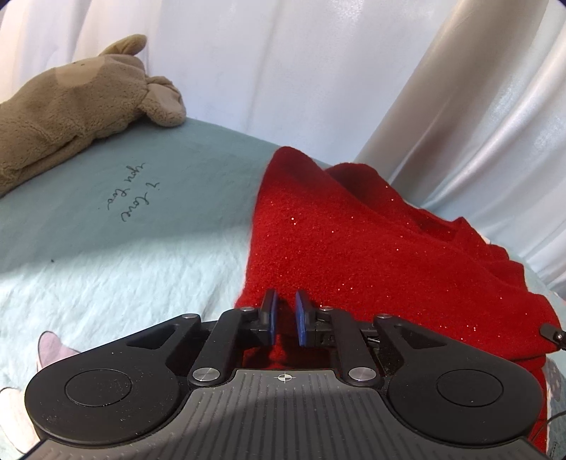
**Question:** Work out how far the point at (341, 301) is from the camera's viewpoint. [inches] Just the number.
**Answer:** 7.1

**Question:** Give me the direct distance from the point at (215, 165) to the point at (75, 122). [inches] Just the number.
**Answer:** 7.6

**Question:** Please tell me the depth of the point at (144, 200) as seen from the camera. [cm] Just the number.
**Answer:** 24.1

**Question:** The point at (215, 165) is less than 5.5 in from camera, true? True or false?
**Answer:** False

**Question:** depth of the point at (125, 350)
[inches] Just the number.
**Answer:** 2.5

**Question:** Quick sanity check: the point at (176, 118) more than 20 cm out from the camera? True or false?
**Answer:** True

